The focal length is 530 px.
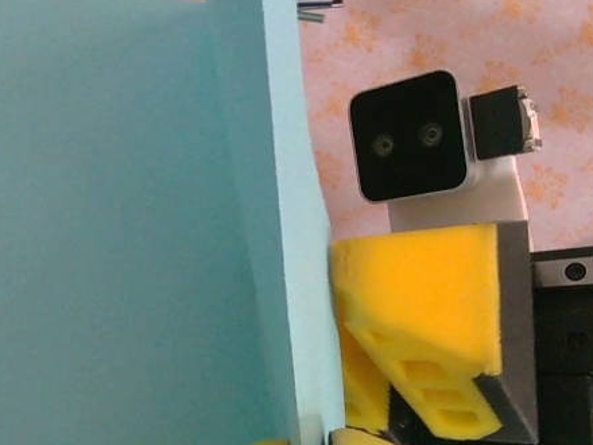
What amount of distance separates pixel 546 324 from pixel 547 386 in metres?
0.018

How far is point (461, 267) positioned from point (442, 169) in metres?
0.075

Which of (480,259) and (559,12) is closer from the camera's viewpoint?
(480,259)

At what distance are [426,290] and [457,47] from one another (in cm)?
62.7

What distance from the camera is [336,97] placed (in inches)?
28.53

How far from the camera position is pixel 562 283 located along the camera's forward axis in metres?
0.160

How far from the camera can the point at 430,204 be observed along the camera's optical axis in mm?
183

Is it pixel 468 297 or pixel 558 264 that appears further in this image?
pixel 558 264

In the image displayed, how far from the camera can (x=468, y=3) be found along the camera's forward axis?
65.2cm

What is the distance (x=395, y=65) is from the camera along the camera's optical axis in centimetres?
69.1

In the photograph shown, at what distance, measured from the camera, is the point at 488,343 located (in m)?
0.101

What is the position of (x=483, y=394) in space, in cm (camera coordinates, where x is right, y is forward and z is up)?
(3.9, 10.6, -3.6)

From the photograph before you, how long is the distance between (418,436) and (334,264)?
0.257 ft

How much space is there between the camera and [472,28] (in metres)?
0.653

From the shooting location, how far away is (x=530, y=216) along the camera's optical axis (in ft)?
2.125

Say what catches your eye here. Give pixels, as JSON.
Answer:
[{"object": "sheet", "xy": [62, 275]}]

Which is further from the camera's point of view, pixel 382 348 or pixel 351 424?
pixel 351 424

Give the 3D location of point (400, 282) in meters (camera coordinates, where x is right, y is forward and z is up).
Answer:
(0.021, 0.104, -0.012)
